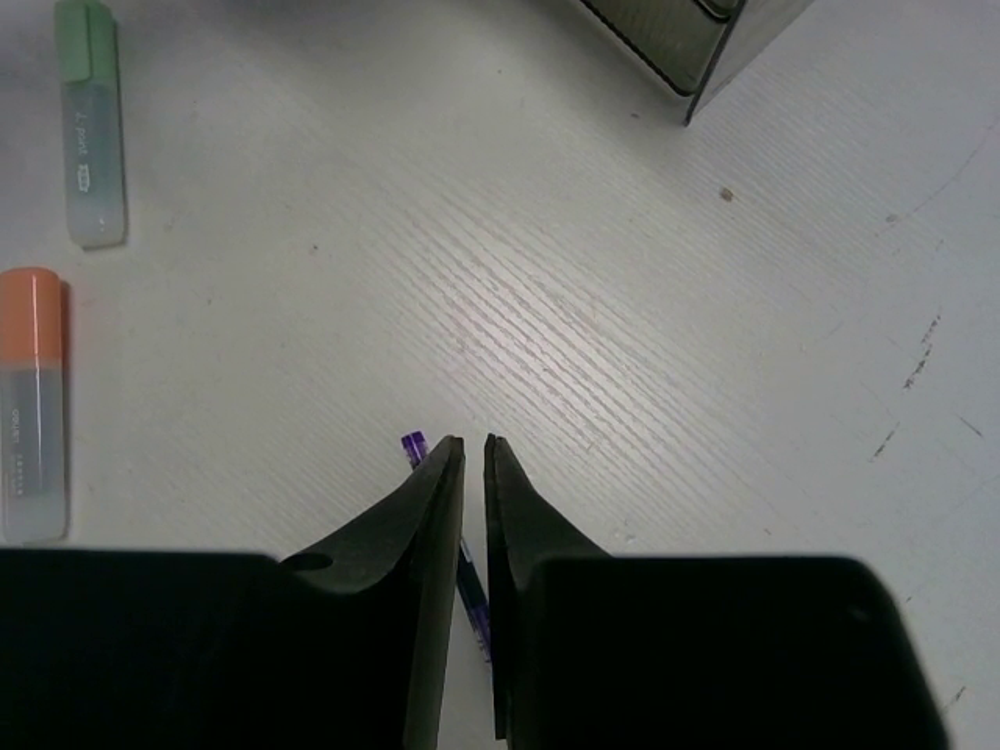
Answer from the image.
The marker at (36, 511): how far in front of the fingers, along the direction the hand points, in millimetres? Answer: 37 millimetres along the approach axis.
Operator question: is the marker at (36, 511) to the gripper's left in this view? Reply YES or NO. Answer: YES
